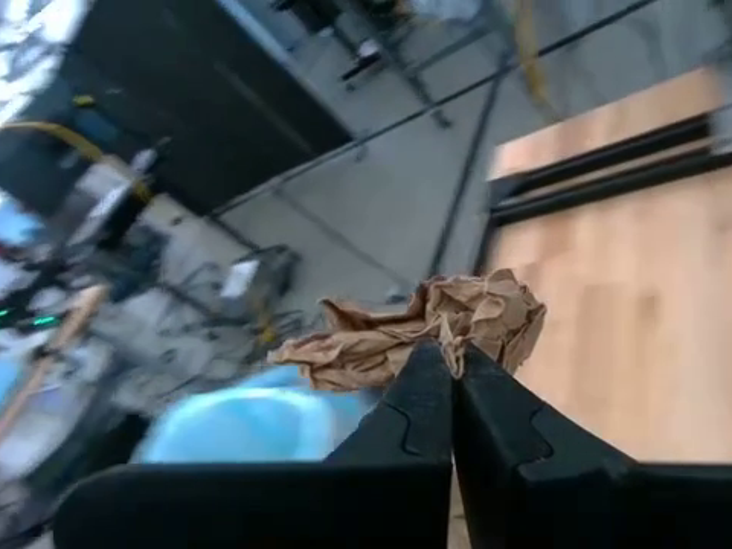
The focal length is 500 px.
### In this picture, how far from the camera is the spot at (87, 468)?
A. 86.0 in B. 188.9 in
A

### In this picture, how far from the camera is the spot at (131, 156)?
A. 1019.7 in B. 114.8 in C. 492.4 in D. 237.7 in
B

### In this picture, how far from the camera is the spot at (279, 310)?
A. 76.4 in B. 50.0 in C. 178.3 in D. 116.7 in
D

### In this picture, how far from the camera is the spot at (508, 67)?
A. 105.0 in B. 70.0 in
A

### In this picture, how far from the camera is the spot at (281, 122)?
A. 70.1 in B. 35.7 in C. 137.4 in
C

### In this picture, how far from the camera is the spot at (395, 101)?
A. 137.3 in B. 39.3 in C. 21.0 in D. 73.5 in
A

